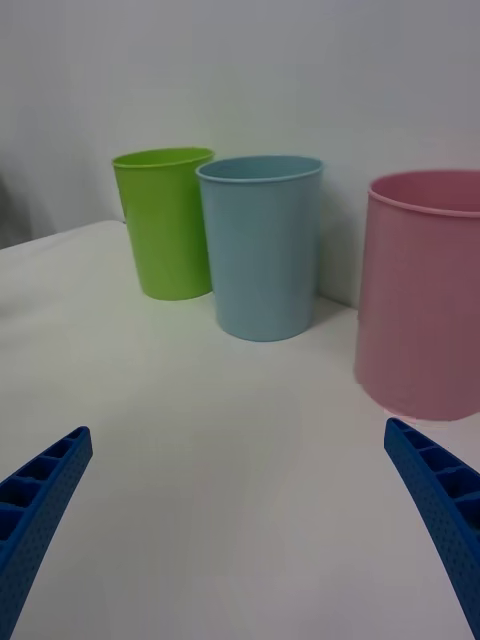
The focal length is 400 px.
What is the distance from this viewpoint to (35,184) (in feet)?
4.745

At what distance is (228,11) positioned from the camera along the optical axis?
557 mm

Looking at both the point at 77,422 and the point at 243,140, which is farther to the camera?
the point at 243,140

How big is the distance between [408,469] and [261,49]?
0.602m

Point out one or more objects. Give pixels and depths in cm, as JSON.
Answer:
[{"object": "bins", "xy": [265, 260], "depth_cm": 48.5}]

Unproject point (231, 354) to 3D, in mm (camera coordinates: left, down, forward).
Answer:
(6, 42, 530)

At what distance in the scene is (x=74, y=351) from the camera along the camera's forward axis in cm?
55.7

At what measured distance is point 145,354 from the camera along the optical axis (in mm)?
542

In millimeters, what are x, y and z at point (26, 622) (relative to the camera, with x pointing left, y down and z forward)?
(147, 211, 274)

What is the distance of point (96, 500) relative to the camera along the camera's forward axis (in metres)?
0.352

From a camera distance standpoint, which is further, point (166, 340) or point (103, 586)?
point (166, 340)

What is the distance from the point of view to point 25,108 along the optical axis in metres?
1.222

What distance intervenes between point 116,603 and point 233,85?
2.179 feet

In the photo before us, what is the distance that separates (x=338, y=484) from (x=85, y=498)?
0.230m

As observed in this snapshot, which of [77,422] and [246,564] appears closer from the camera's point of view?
[246,564]

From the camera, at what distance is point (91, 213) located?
3.903 ft

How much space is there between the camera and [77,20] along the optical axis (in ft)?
2.729

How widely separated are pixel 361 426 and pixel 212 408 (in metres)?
0.162
